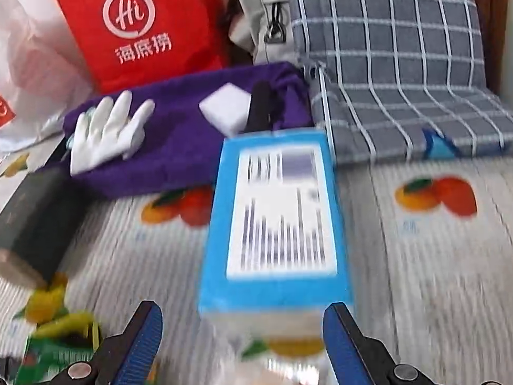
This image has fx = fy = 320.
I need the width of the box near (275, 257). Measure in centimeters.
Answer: 9 centimetres.
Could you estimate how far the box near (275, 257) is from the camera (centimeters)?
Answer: 19 centimetres.
